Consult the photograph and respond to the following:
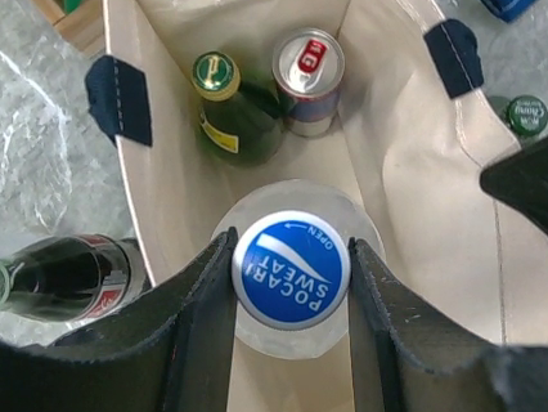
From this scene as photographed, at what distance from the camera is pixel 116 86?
232mm

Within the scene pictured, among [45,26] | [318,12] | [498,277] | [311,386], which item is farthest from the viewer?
[45,26]

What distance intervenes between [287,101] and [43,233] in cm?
27.8

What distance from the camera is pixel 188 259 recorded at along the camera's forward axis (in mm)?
283

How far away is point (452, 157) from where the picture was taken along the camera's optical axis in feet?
0.869

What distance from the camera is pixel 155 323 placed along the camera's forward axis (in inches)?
3.36

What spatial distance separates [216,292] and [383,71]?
0.878 ft

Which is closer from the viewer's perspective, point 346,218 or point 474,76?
point 346,218

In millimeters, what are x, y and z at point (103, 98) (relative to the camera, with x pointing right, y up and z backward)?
(-75, 47, -226)

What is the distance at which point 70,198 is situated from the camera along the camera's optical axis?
1.633ft

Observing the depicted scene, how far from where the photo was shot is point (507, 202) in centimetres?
24.4

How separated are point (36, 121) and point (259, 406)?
14.17 inches

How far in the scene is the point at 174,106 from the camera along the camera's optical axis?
0.325 metres

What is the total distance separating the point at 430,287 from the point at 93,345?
25.7 cm

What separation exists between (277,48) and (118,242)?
18.6 cm

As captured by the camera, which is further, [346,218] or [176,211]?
[176,211]

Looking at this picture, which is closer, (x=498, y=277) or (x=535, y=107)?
(x=498, y=277)

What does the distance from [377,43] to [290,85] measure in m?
0.069

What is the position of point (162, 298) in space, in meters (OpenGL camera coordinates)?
(-0.021, -0.017, -0.098)

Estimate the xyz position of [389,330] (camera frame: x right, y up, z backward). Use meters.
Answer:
(0.019, -0.020, -0.080)

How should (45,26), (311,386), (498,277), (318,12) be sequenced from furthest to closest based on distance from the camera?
1. (45,26)
2. (311,386)
3. (318,12)
4. (498,277)

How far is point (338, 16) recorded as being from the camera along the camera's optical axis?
34.1cm

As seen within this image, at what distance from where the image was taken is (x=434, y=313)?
0.089 metres
